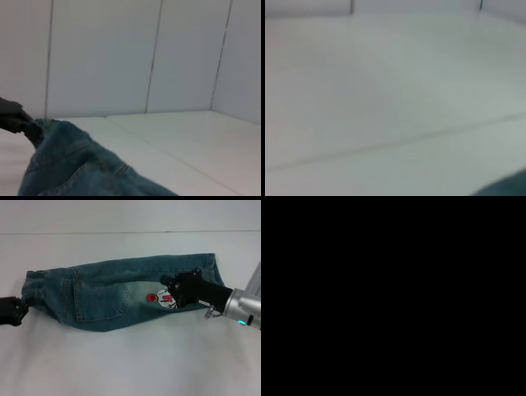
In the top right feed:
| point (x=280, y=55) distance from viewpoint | 784 mm |
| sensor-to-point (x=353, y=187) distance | 431 mm |
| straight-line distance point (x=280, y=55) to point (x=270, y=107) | 219 mm |
